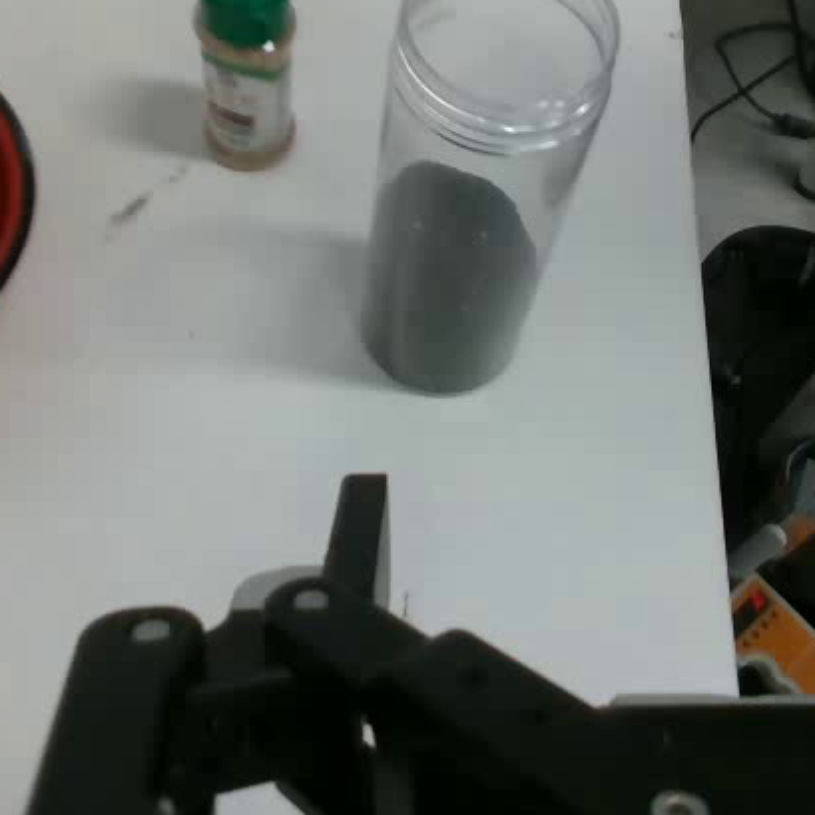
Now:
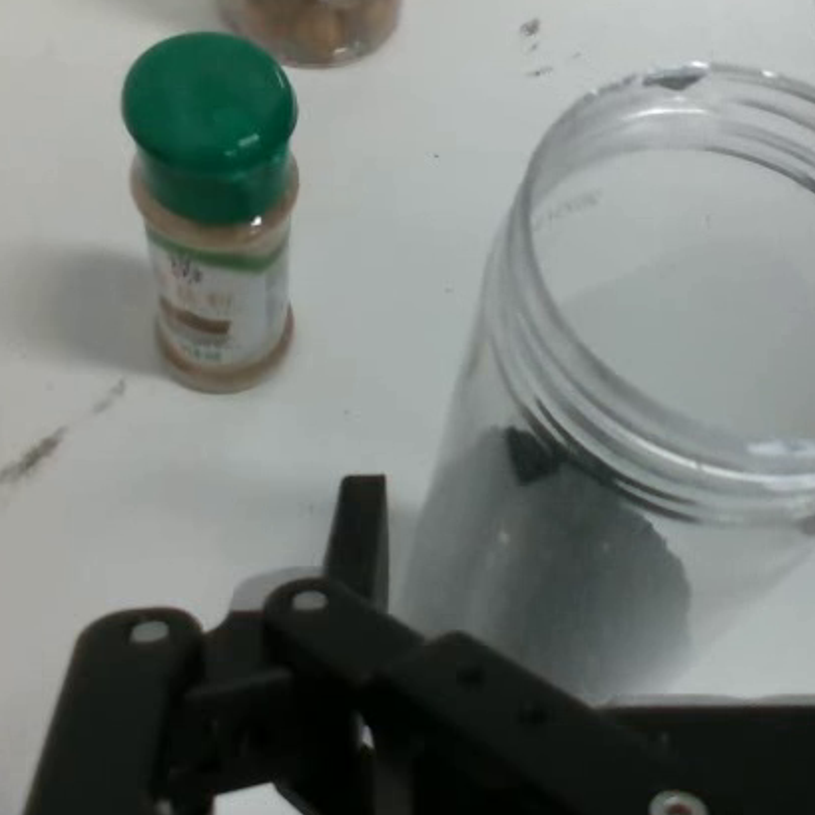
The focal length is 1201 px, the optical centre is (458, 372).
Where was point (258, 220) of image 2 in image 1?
[271, 45]
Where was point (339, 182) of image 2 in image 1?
[324, 33]
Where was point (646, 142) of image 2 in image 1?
out of view
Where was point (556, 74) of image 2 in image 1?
out of view
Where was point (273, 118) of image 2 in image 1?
out of view
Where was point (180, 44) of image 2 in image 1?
out of view
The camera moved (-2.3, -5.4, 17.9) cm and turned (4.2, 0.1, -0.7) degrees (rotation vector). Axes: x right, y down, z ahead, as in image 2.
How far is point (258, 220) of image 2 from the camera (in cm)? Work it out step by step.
Same point in image 1: (271, 45)
Lens distortion: small
Corrected for the turn = (271, 45) rotated by (-4.2, -0.1, 0.7) degrees = (275, 136)
Shift in y = 136 - 220 = -84 px
Pixels from centre = 136 - 372 = -236 px
Depth = (focal length * move down - pixels from centre * move ahead) / shift = (1201 * (-5.4) - (-236) * 17.9) / (-84) = (-6485.4 - (-4224.4)) / (-84) = -2261 / (-84) = 26.9 cm
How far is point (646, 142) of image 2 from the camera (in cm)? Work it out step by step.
Same point in image 1: out of view, so can't triangulate
Estimated depth: about 16.0 cm
